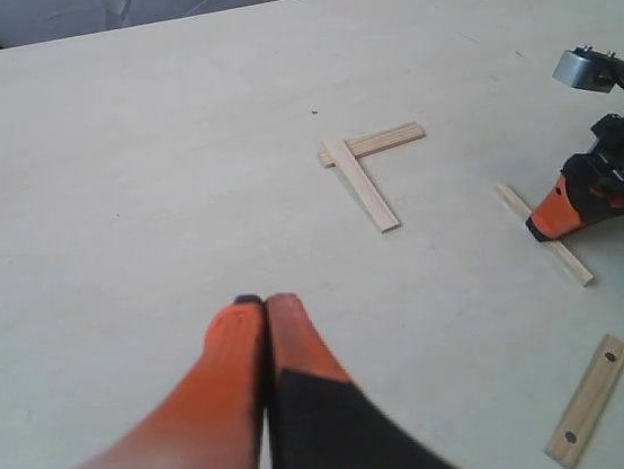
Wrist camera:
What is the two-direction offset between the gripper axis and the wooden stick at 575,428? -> right: 215 millimetres, then down: 221 millimetres
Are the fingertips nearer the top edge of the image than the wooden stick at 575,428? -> yes
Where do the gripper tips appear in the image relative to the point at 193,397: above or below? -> above
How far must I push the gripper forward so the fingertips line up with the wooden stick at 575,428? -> 203 millimetres
